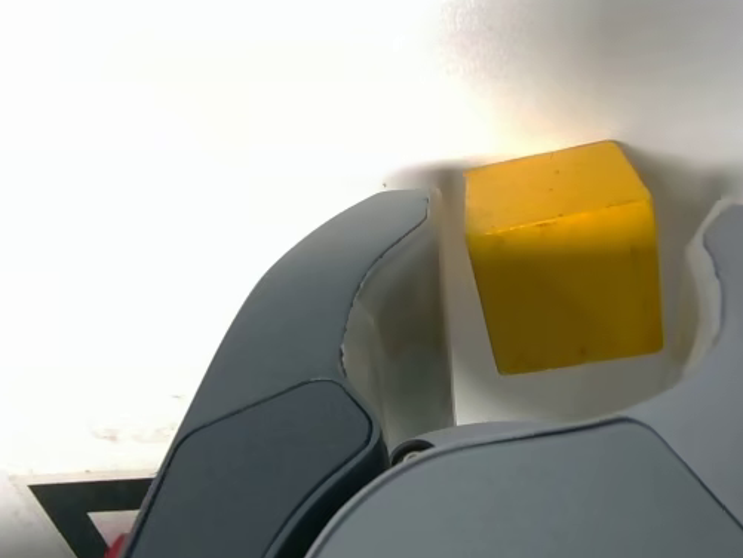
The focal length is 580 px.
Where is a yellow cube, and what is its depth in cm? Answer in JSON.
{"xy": [559, 221], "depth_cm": 11.9}
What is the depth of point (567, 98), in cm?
14.9
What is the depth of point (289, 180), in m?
0.163
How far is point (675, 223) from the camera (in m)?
0.164
